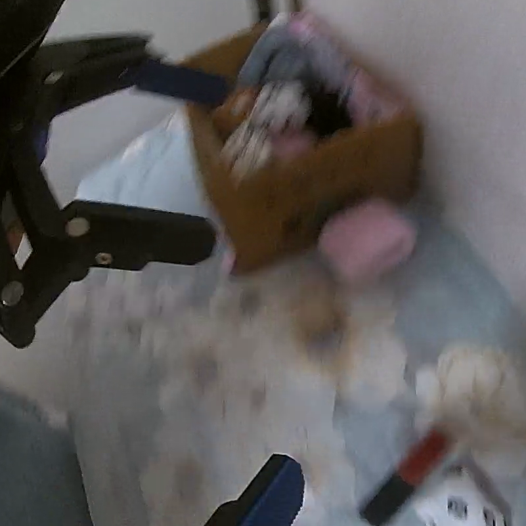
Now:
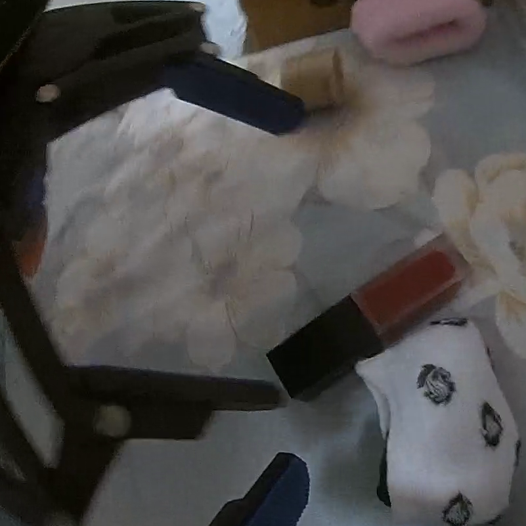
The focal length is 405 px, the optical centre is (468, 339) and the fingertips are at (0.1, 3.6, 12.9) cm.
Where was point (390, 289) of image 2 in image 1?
[413, 460]
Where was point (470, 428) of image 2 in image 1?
[480, 522]
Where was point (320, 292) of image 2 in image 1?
[368, 469]
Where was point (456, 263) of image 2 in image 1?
[446, 435]
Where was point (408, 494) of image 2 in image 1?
out of view
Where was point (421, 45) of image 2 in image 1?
[379, 269]
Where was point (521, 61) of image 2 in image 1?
[446, 265]
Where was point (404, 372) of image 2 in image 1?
[438, 505]
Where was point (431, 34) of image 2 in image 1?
[385, 260]
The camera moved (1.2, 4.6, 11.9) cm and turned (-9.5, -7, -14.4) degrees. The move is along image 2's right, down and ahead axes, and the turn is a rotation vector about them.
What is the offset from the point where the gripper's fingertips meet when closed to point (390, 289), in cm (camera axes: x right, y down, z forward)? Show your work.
Match in image 1: (413, 460)
Lens distortion: small
Corrected for the turn = (413, 460) rotated by (9.5, 7, 14.4) degrees = (445, 379)
Disparity in y = 379 − 289 = 90 px
Pixels from centre = 379 − 339 = 40 px
Depth = (focal length × move down − pixels from centre × move ahead) ÷ disparity = (405 × 4.6 − 40 × 11.9) ÷ 90 = (1863 − 476) ÷ 90 = 1387 ÷ 90 = 15.4 cm
Right of the camera = (x − centre x) × depth ÷ focal length = (390 − 468) × 15.4 ÷ 405 = -3.0 cm
Down from the camera = (y − centre y) × depth ÷ focal length = (289 − 339) × 15.4 ÷ 405 = -1.9 cm
Offset = (right, down, depth) − fingertips = (-3.0, -1.9, 15.4) − (0.1, 3.6, 12.9) = (-3.1, -5.5, 2.5) cm
Would the fingertips close on that exact spot? no
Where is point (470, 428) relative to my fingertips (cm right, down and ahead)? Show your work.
Match in image 1: (480, 522)
Lens distortion: too large to triangulate
Estimated depth ≈ 13.2 cm
Right of the camera = (x − centre x) × depth ÷ focal length = (470 − 468) × 13.2 ÷ 405 = 0.1 cm
Down from the camera = (y − centre y) × depth ÷ focal length = (428 − 339) × 13.2 ÷ 405 = 2.9 cm
Offset = (right, down, depth) − fingertips = (0.1, 2.9, 13.2) − (0.1, 3.6, 12.9) = (0.0, -0.7, 0.3) cm
Would the fingertips close on that exact spot? yes
